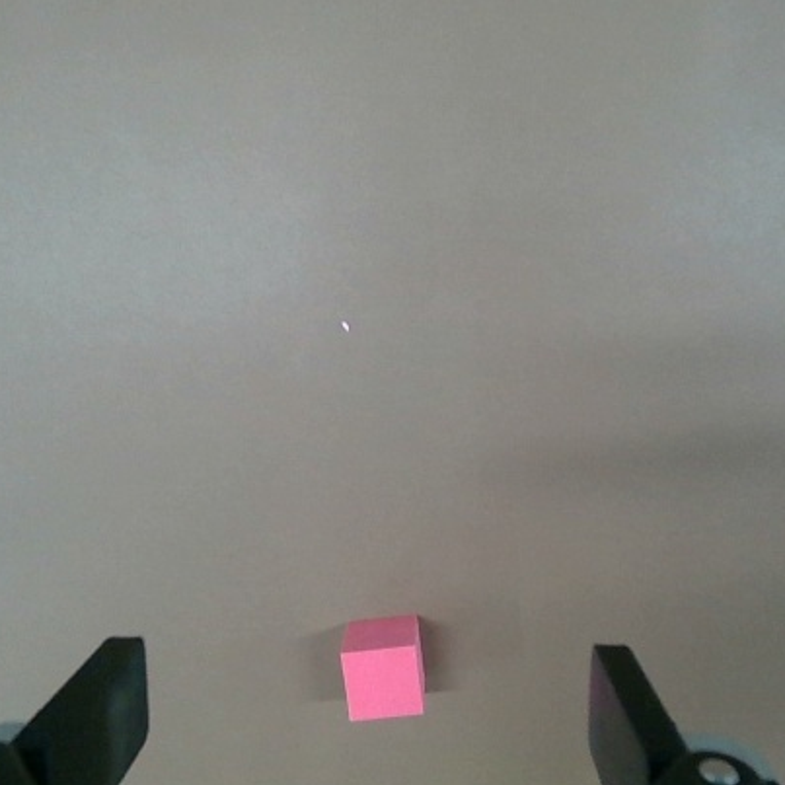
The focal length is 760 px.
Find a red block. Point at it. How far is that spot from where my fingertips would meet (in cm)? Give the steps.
Where the fingertips would meet: pixel (369, 683), depth ≈ 16.4 cm
Red block: pixel (382, 669), depth ≈ 60.6 cm
Forward = object depth − fingertip depth = 60.6 − 16.4 = 44.2 cm
Right of the fingertips ≈ -1.7 cm
Down from the fingertips ≈ 15.6 cm
Total distance = √(forward² + right² + down²) = √(44.2² + (-1.7)² + 15.6²) = 46.9 cm
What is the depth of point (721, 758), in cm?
11.6
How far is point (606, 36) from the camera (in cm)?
58.2
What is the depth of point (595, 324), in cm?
61.7
